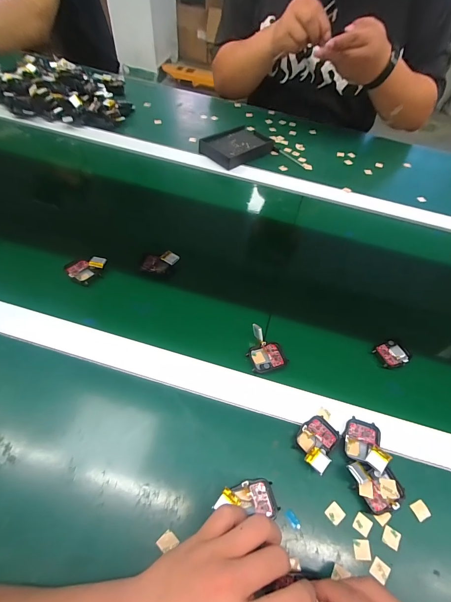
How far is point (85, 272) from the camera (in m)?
0.392
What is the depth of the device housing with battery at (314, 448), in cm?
30.5
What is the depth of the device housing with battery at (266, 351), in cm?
36.0
